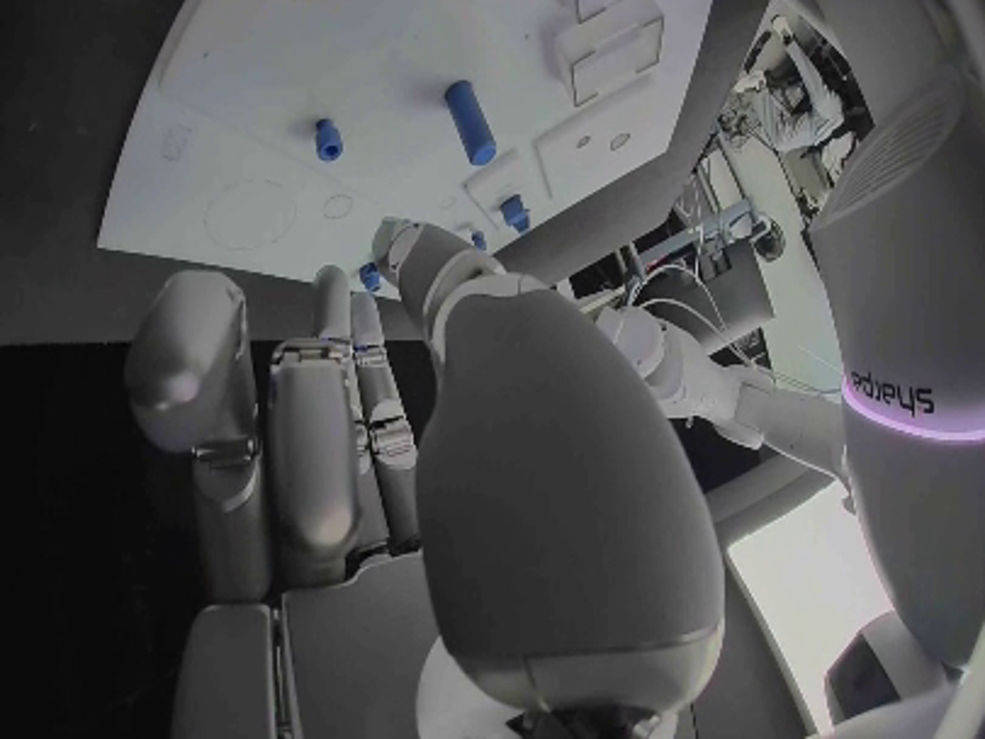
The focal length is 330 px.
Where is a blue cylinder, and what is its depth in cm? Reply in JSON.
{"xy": [463, 103], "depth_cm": 14.6}
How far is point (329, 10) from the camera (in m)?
0.089
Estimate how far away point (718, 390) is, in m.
0.461
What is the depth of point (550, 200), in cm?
33.7
